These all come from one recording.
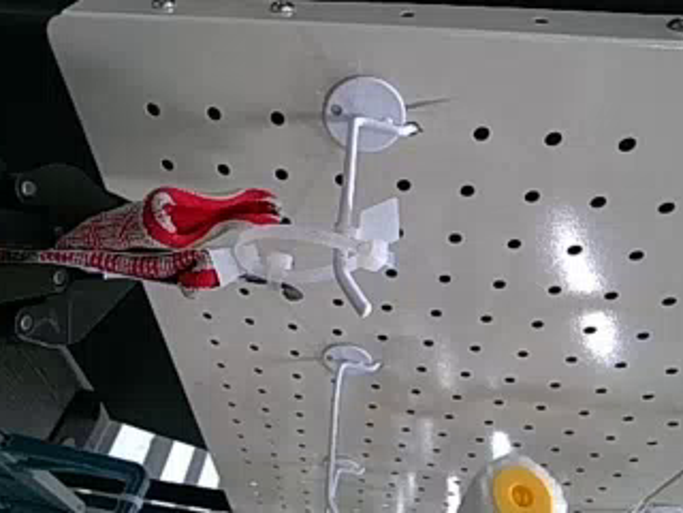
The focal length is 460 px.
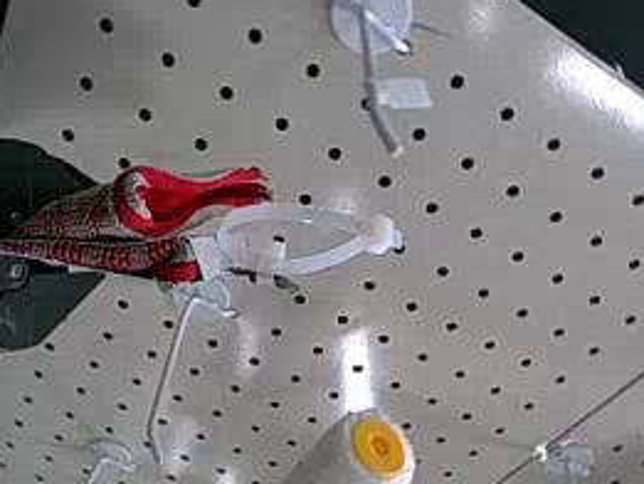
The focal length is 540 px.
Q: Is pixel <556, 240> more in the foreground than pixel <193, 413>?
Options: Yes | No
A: Yes
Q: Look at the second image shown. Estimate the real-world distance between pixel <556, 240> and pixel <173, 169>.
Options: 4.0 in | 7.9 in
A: 7.9 in
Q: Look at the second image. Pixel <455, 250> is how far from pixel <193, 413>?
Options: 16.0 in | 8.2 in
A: 8.2 in
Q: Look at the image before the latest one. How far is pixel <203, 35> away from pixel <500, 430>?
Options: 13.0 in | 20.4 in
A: 13.0 in
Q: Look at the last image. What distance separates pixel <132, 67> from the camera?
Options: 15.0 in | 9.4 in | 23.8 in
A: 9.4 in
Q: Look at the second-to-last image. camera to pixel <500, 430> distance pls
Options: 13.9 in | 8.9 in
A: 13.9 in
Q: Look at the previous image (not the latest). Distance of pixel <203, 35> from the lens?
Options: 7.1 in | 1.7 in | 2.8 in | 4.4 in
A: 7.1 in
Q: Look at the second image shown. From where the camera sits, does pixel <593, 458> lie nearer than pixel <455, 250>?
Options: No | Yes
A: No
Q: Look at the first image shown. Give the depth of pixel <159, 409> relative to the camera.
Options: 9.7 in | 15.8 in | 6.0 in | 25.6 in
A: 25.6 in
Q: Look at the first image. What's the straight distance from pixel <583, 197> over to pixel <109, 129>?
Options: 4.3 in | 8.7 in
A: 8.7 in
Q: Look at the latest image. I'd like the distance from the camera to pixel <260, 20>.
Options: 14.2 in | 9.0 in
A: 9.0 in
